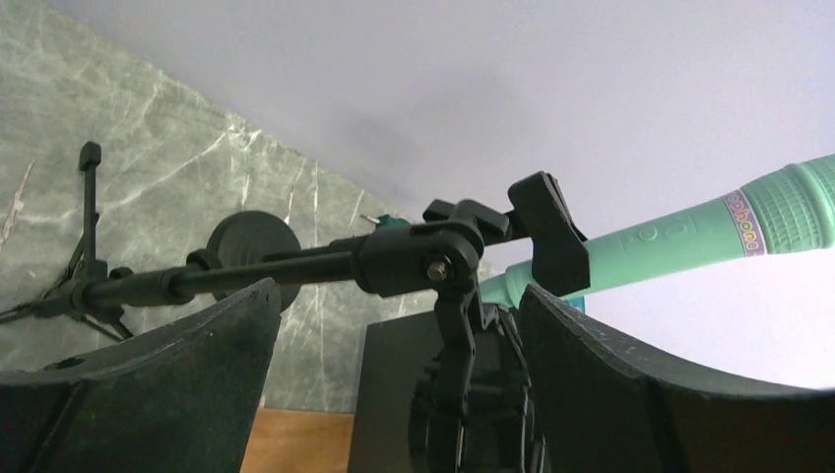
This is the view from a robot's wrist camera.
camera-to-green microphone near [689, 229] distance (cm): 22.9
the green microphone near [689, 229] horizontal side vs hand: right
